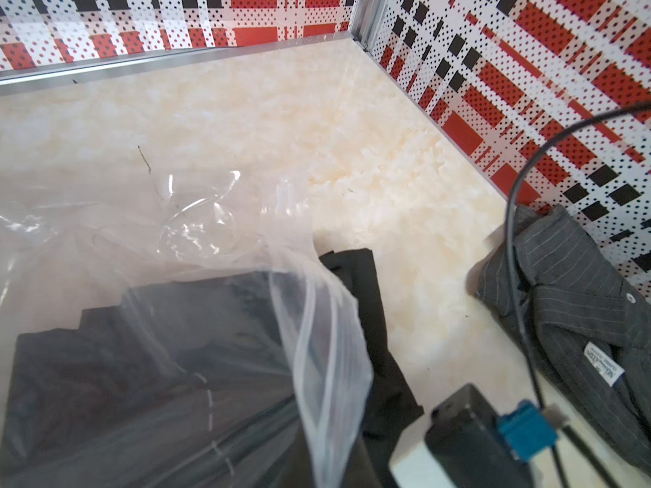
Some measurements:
**Question:** I'd like to know which is nearer the camera: point column 446, row 18 or point column 220, row 123. Format: JSON
**Answer:** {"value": "point column 220, row 123"}

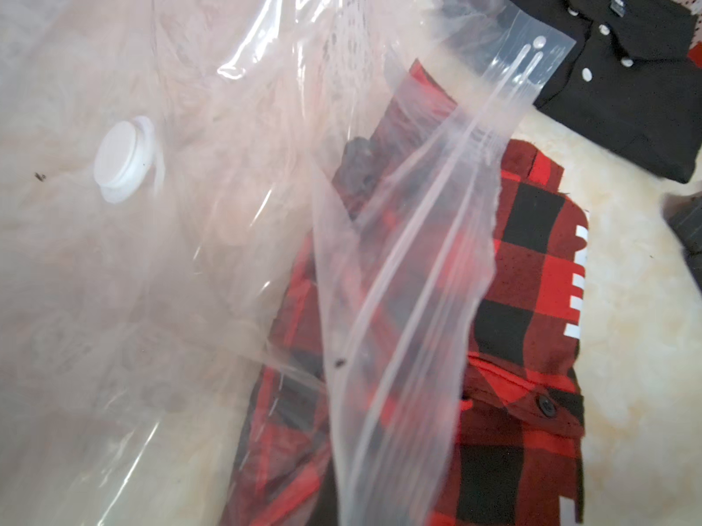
**Question:** I'd like to know which is nearer the camera: point column 227, row 452 or point column 614, row 236. Format: JSON
**Answer:** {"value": "point column 227, row 452"}

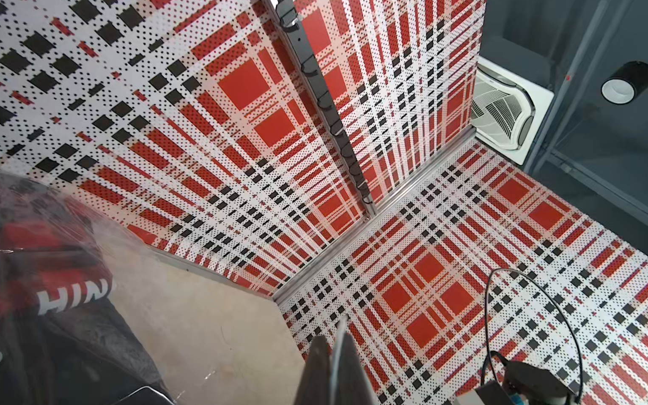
**Question:** I'd like to know which is nearer the camera: point column 597, row 354 or point column 267, row 11. Format: JSON
**Answer:** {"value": "point column 267, row 11"}

